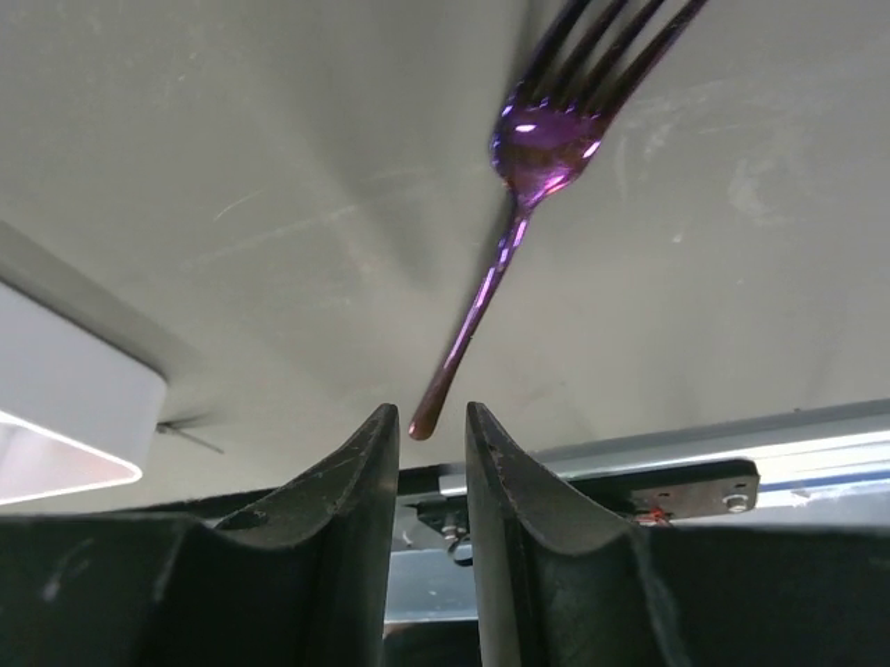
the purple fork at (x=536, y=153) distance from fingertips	7.1 cm
